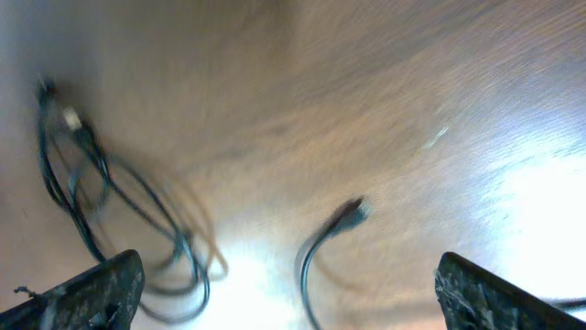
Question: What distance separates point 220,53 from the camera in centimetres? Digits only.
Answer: 25.4

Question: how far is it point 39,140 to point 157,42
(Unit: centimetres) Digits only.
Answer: 23.9

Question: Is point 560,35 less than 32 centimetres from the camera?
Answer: yes

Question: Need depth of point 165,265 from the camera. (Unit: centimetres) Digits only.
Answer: 37.3

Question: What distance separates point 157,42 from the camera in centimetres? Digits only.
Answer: 27.0

